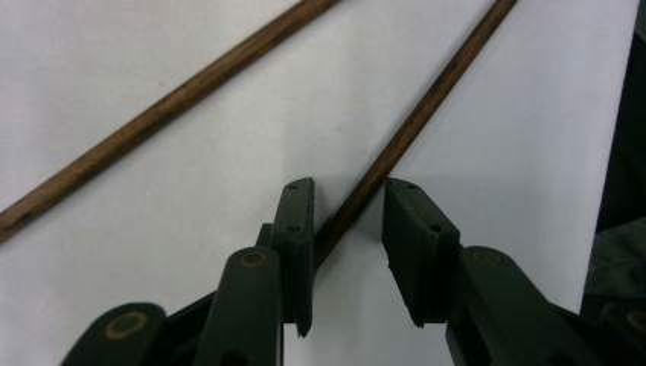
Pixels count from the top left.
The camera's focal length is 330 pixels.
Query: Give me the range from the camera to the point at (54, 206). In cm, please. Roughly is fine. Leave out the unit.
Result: 11
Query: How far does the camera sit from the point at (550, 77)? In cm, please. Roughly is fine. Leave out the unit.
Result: 10
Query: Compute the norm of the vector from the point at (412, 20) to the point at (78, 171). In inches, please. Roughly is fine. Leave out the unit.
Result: 5
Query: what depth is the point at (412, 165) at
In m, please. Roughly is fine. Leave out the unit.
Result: 0.11
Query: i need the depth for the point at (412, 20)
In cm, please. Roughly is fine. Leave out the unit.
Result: 10
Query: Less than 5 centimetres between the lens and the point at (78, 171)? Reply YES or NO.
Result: NO
